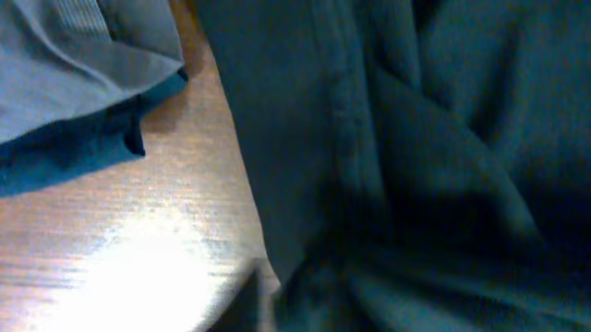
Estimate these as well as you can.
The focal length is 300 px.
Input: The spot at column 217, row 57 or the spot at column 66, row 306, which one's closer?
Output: the spot at column 217, row 57
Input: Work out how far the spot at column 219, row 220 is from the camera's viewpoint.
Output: about 154mm
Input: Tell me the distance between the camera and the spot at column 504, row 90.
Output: about 134mm
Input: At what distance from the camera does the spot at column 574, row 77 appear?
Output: about 129mm
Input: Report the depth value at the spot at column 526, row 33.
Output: about 127mm
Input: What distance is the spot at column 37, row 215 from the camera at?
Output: about 161mm
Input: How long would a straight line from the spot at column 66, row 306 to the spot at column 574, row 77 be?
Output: about 286mm
